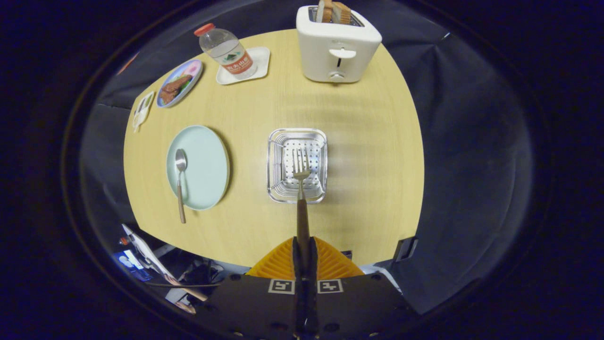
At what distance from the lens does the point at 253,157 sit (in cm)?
28.4

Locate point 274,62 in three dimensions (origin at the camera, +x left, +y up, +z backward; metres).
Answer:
(0.074, 0.299, -0.256)

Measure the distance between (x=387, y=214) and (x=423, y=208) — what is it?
0.18 m

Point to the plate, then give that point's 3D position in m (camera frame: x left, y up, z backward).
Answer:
(200,165), at (0.238, 0.020, -0.282)

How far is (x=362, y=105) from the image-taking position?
0.27 metres

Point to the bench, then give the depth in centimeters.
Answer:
(358, 155), 27.8 centimeters

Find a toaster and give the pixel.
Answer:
(336, 45)

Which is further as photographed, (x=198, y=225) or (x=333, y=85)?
(x=198, y=225)

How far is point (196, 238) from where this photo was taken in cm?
30.4

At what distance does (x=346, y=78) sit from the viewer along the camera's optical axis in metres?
0.22

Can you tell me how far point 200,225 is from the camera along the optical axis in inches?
11.79

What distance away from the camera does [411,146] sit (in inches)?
10.75

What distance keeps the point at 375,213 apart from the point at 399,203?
2.52 inches

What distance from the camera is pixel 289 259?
0.315 ft

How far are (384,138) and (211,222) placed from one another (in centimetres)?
44.6

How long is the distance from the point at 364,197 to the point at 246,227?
0.26 m

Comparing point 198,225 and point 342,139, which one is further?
point 198,225

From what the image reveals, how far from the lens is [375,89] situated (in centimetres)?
26.2

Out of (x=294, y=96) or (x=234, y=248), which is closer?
(x=294, y=96)

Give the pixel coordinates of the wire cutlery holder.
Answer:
(316, 160)

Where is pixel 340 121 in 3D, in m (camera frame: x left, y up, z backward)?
(-0.067, 0.115, -0.273)
